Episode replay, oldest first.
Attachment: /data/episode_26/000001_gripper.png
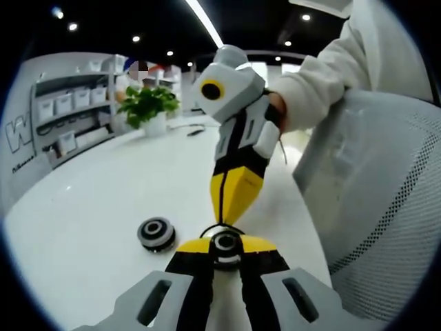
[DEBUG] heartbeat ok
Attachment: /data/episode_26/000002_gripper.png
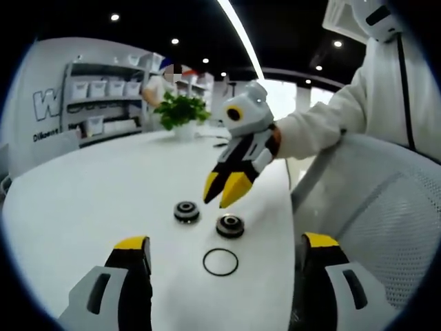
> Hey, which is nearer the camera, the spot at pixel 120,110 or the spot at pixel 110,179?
The spot at pixel 110,179.
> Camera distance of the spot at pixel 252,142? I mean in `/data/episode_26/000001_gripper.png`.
About 12.2 centimeters.
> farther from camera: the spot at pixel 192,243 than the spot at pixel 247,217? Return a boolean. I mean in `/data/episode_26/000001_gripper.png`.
False
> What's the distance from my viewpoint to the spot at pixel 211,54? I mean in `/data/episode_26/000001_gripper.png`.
About 372.2 centimeters.
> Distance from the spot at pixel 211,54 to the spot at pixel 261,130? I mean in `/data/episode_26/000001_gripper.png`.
About 517.7 centimeters.
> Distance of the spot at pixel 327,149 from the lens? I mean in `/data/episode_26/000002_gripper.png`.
About 28.2 centimeters.
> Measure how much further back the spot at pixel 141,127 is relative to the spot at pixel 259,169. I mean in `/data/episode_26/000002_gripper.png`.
About 198.6 centimeters.
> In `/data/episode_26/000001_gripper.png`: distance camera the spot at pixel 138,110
About 62.0 centimeters.
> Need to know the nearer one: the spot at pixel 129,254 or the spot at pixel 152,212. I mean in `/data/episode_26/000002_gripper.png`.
The spot at pixel 129,254.
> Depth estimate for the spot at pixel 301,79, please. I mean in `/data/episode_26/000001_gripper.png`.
About 17.4 centimeters.
